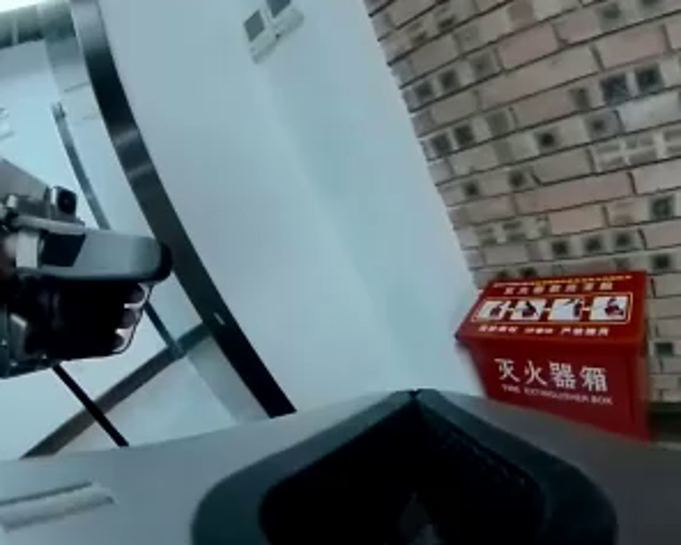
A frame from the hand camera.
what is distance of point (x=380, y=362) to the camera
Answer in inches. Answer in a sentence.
The range from the camera to point (x=380, y=362) is 35.6 in.
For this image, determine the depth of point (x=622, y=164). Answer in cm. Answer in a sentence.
In camera coordinates, point (x=622, y=164) has a depth of 47.8 cm.
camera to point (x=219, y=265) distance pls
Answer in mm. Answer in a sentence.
From the viewpoint of this photo, point (x=219, y=265) is 673 mm away.
